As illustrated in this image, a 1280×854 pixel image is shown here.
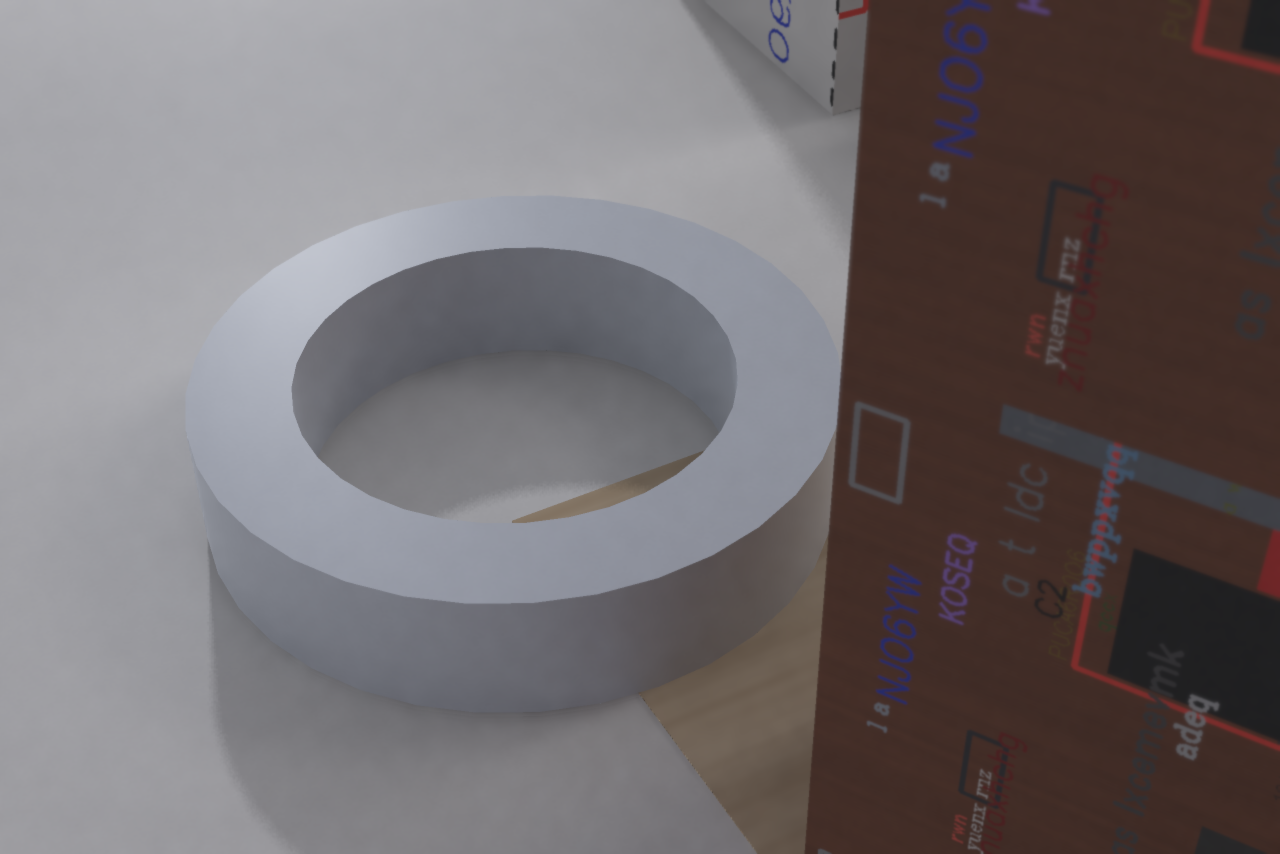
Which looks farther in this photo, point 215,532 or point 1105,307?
point 215,532

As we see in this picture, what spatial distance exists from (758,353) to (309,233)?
0.392ft

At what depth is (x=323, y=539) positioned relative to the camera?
0.981ft

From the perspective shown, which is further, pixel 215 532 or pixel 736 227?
pixel 736 227

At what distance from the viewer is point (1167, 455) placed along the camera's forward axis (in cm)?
19.3

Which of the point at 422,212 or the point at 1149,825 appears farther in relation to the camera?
the point at 422,212

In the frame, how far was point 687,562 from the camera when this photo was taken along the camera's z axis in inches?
11.60

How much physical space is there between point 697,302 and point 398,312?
0.056 meters

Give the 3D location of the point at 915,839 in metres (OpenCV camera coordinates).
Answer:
(0.035, 0.053, 0.249)

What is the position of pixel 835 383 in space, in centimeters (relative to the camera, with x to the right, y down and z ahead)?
(3.3, -0.7, 32.8)

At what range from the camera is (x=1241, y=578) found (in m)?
0.197

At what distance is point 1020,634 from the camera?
21.8cm

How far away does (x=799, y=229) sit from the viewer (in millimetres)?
408

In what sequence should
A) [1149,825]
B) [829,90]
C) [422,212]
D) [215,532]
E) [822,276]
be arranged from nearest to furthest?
[1149,825]
[215,532]
[422,212]
[822,276]
[829,90]

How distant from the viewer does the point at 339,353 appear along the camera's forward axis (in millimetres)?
351

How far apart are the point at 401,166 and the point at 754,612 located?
0.161 meters

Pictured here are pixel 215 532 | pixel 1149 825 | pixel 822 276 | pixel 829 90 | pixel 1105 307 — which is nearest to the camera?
pixel 1105 307

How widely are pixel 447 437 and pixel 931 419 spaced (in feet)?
0.534

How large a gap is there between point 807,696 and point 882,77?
0.142 metres

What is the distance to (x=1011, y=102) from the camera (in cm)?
18.0

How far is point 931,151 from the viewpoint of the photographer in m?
0.188

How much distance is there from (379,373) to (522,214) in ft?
0.133

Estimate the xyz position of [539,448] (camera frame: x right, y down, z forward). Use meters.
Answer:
(-0.018, 0.004, 0.353)
